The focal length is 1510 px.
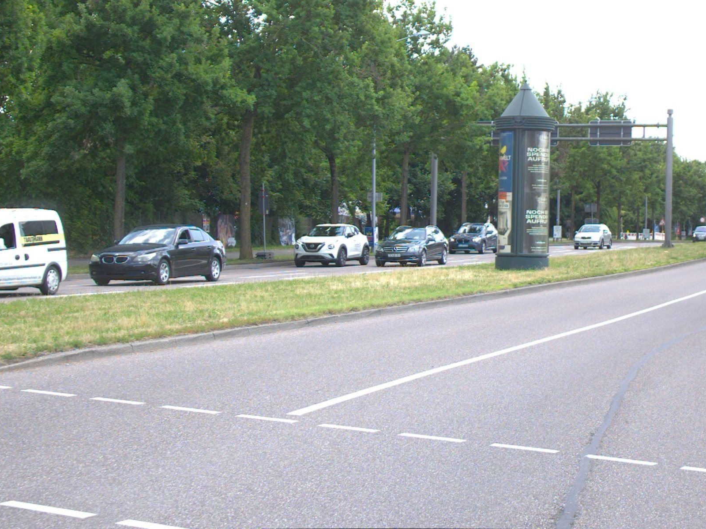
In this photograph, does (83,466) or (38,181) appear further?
(38,181)

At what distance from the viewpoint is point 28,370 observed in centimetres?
1379

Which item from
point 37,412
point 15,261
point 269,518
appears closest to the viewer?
point 269,518

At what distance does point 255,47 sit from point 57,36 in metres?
14.9

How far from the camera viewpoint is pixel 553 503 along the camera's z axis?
28.0 ft

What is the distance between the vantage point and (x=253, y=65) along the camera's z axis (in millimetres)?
53637

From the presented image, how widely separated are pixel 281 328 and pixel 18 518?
12.0 meters

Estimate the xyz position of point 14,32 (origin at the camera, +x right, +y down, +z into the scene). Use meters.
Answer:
(-8.15, -5.55, 36.52)

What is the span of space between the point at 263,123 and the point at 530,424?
149ft

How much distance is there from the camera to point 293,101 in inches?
2230

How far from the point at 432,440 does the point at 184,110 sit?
37.9 meters

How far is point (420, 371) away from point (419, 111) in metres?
49.7

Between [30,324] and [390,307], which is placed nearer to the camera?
[30,324]

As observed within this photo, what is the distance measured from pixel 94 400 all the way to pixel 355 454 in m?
2.87

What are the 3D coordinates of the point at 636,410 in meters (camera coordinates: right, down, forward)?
(2.45, 1.25, 13.07)

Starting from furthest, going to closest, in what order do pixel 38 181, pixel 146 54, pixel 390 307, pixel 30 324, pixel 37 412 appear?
pixel 38 181 → pixel 146 54 → pixel 390 307 → pixel 30 324 → pixel 37 412

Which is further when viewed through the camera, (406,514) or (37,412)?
(37,412)

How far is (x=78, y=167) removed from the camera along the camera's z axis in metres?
53.8

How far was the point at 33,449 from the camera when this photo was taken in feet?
31.4

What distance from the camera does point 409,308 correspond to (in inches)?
956

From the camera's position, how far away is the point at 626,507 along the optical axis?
27.8ft

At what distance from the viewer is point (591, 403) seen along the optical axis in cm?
1334

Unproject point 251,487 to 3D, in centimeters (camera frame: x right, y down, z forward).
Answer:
(-57, 126, 859)
